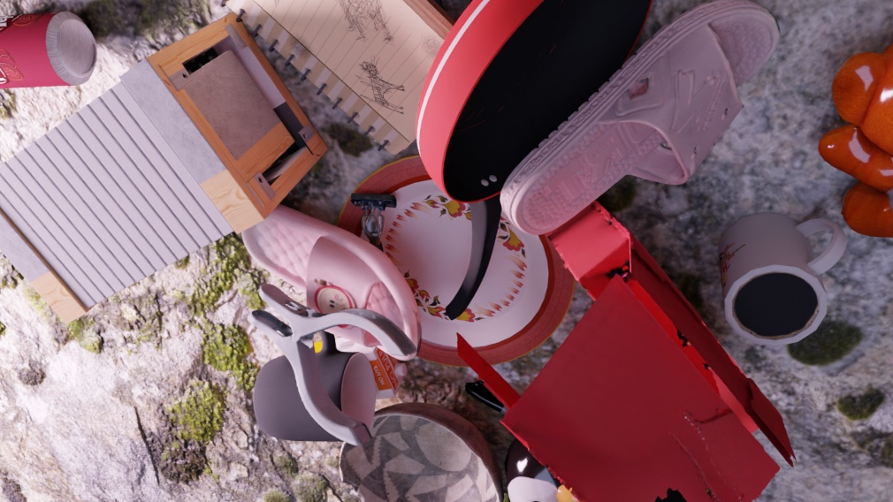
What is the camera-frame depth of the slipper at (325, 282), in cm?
74.8
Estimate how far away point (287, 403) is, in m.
0.744
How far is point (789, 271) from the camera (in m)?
0.619
